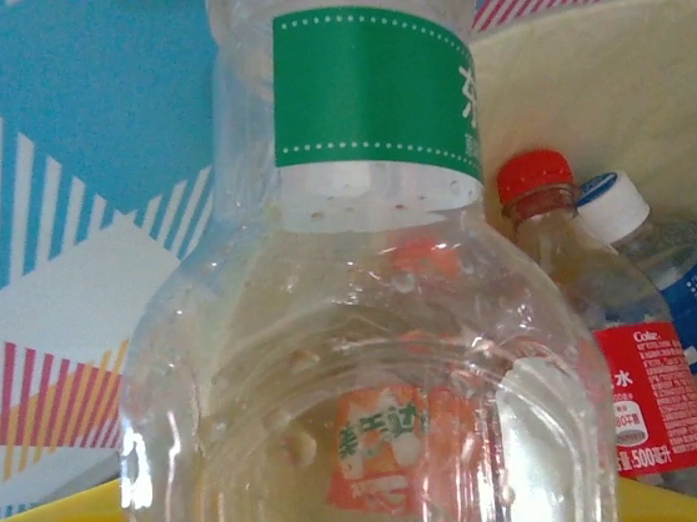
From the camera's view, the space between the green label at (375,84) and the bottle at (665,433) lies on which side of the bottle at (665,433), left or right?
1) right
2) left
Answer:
2)
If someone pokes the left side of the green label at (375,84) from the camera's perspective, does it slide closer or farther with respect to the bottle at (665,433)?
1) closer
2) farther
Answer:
1)
